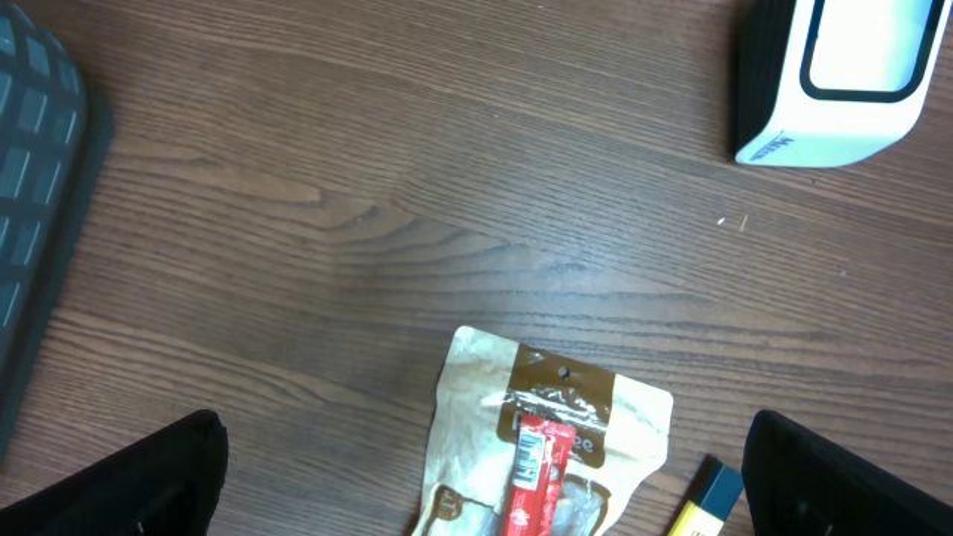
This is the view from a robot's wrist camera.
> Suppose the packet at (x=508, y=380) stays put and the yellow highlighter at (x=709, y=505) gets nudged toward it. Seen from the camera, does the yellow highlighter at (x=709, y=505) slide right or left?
Left.
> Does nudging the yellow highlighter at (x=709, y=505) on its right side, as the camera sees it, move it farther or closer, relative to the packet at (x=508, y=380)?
Closer.
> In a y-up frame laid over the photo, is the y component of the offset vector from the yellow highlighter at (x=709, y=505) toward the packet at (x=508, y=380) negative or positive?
Positive.
